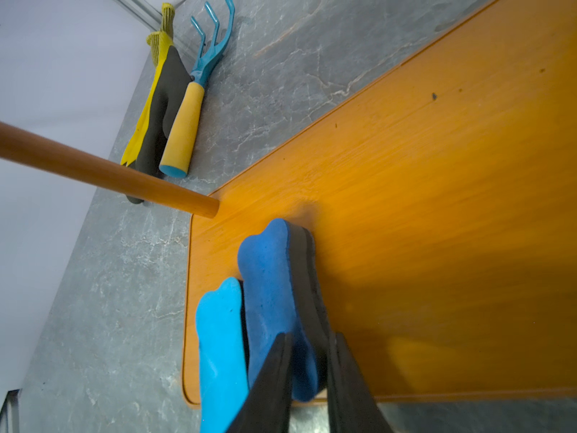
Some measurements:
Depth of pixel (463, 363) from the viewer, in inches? Approximately 3.2 inches
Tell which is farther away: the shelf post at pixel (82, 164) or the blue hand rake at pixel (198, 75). The blue hand rake
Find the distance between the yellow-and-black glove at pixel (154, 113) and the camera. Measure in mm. Approximately 291 millimetres
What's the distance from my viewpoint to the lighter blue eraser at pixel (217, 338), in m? Approximately 0.125 metres
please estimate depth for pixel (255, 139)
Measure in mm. Approximately 203 millimetres
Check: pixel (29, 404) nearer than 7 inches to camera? No
